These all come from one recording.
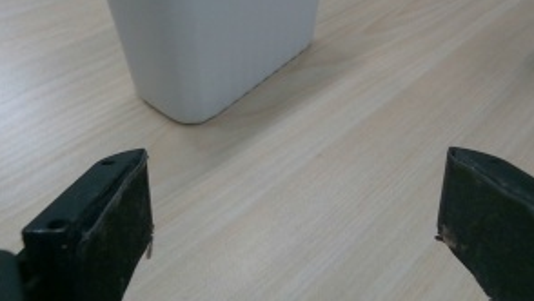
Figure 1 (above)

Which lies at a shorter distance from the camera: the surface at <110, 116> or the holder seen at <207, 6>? The holder seen at <207, 6>, it seems.
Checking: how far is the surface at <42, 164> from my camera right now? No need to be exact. 0.23 m from the camera.
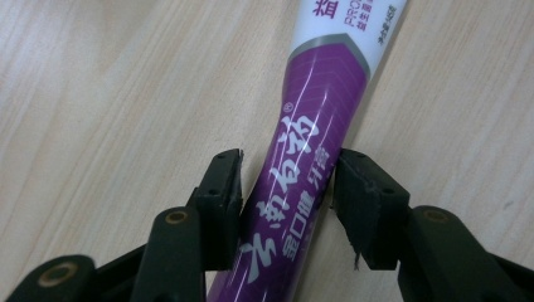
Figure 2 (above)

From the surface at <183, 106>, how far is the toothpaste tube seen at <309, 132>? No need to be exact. That's roughly 0.07 m.
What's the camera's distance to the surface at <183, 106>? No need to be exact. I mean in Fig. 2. 0.13 m from the camera.
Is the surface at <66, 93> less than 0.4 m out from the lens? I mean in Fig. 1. yes
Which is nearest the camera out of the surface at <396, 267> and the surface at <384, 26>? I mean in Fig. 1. The surface at <396, 267> is in front.
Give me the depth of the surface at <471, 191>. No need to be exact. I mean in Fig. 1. 0.09 m from the camera.
